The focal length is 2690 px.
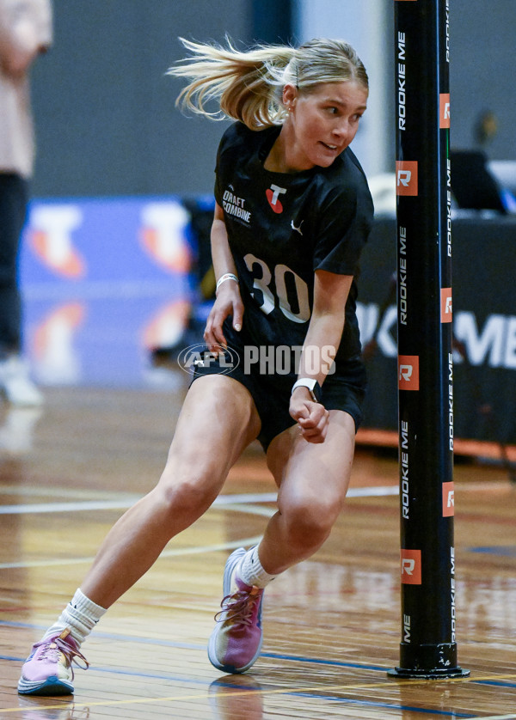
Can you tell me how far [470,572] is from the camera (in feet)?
29.1

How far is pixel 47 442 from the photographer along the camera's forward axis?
1485cm

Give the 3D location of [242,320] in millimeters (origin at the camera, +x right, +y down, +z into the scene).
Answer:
(-39, -98, 6609)

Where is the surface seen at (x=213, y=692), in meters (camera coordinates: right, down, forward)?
(-0.10, 0.75, 6.08)

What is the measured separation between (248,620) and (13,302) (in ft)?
34.9

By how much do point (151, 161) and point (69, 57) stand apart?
2118 millimetres

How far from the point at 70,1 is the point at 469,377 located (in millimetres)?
26386

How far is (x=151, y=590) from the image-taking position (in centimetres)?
838

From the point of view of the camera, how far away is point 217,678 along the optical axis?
21.0 feet

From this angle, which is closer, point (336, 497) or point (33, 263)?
point (336, 497)

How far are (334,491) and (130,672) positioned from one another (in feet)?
2.30

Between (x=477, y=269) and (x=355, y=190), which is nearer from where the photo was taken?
(x=355, y=190)

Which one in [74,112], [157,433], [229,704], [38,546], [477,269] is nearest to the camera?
[229,704]

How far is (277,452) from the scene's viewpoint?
21.3 ft

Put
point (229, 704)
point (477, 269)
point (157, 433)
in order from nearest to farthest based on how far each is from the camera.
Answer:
point (229, 704), point (477, 269), point (157, 433)

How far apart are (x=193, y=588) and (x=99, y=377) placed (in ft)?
41.9

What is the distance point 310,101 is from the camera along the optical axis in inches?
245

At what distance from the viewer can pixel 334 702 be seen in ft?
19.2

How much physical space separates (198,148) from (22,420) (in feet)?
77.4

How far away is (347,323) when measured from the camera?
258 inches

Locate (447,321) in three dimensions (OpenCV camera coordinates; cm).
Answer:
(45, -9, 637)

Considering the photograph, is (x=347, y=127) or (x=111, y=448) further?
(x=111, y=448)

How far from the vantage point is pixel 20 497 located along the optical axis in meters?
11.6
